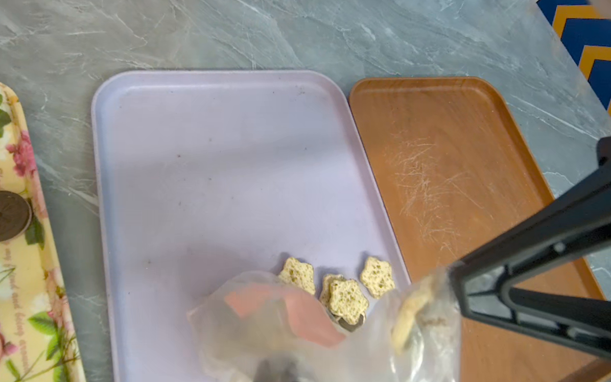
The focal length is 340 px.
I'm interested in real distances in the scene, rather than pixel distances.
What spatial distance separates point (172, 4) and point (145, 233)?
21.2cm

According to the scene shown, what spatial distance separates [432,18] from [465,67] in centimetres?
7.7

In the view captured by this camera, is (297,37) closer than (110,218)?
No

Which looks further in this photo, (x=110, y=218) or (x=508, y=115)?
(x=508, y=115)

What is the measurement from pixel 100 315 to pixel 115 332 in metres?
0.017

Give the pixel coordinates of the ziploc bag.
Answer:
(334, 376)

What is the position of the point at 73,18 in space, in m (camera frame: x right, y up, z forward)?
(-0.195, 0.136, 0.270)

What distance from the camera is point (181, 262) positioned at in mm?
234

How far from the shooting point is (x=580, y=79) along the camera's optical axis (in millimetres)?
553

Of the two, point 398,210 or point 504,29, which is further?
point 504,29

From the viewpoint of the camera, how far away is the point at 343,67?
14.62 inches

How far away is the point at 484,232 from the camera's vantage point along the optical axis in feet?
1.171

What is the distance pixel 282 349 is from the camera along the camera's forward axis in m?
0.090

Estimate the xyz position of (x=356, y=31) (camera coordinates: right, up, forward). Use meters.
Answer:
(0.057, 0.174, 0.401)

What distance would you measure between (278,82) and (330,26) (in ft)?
0.378

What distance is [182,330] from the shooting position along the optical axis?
0.720 feet

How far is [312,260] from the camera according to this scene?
275mm

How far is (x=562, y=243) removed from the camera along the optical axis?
112 millimetres
